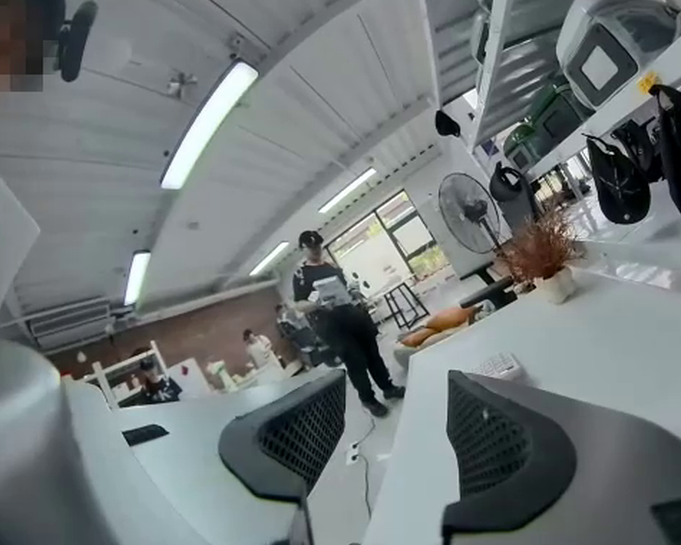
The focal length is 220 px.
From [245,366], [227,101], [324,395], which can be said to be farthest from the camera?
[245,366]

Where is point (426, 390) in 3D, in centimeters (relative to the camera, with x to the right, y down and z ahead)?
(20.6, 30.4, 48.1)

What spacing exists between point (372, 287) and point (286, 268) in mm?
1865

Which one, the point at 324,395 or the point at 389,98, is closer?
the point at 324,395

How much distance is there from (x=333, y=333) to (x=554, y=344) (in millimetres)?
1578

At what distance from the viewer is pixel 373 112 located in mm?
2465

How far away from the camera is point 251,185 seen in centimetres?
279.2

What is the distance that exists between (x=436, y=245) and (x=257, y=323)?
425.2 centimetres

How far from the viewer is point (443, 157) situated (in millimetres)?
3809

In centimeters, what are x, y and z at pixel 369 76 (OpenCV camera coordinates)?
(20.5, -212.7, 187.5)

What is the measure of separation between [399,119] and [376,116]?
1.197 ft

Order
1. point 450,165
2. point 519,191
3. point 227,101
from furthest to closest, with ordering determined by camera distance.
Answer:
1. point 450,165
2. point 227,101
3. point 519,191

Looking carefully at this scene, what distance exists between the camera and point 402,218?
13.805ft

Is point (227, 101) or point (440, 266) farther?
point (440, 266)

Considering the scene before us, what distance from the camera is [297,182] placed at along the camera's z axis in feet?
10.627

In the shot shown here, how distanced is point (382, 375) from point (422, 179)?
3.841m

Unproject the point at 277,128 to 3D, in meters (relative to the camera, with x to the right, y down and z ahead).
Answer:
(-0.736, -1.532, 2.119)

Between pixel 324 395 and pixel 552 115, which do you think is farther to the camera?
pixel 552 115

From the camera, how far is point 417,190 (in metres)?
4.087

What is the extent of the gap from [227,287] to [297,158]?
3.343m

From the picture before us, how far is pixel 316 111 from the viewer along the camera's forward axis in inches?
83.00

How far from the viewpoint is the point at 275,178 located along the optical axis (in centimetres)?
291.2

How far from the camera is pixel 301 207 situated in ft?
11.638
